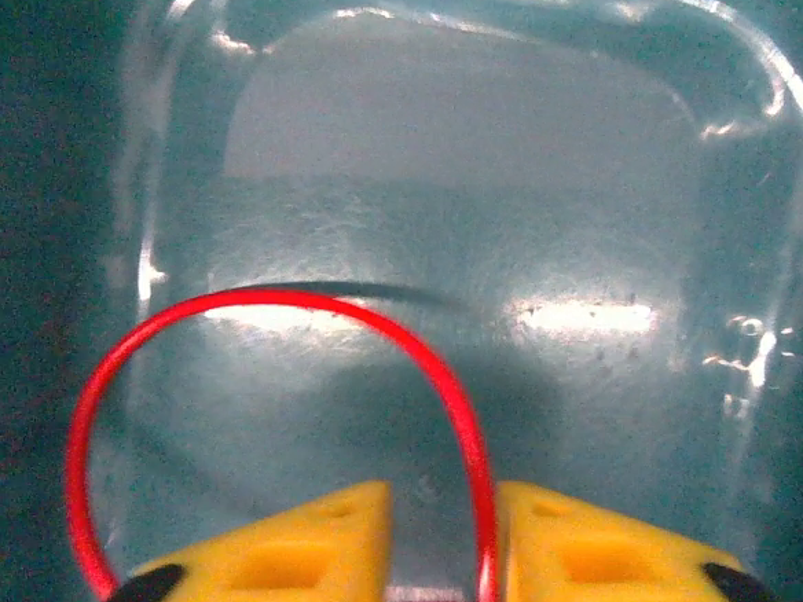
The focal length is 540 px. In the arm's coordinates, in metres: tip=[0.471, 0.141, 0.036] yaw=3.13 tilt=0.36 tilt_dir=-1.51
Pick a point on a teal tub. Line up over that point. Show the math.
Teal tub: pixel (454, 149)
Spot straight below the gripper: (445, 465)
Gap right in the picture ≈ 0.001 m
Gap up in the picture ≈ 0.064 m
Picture right, in the arm's axes = (cos(yaw), sin(yaw)) = (cos(3.13), sin(3.13)) = (-1.000, 0.012)
Picture up, in the arm's axes = (-sin(yaw), cos(yaw)) = (-0.012, -1.000)
Move = gap right * picture right + gap up * picture up = 0.001 * (-1.000, 0.012) + 0.064 * (-0.012, -1.000) = (-0.002, -0.064) m
Target = tip + move = (0.471, 0.141) + (-0.002, -0.064) = (0.469, 0.077) m
Length of the move = sqrt((-0.002)^2 + (-0.064)^2) = 0.064 m
Already lined up (within 0.02 m)? 0.064 >= 0.02, so no
